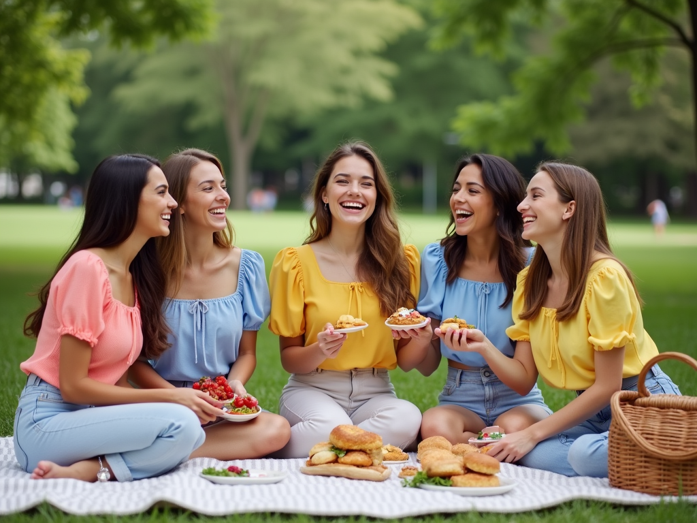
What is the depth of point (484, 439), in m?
5.117
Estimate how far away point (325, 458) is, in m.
4.789
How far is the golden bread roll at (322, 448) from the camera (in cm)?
485.9
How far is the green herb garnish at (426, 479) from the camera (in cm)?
454.7
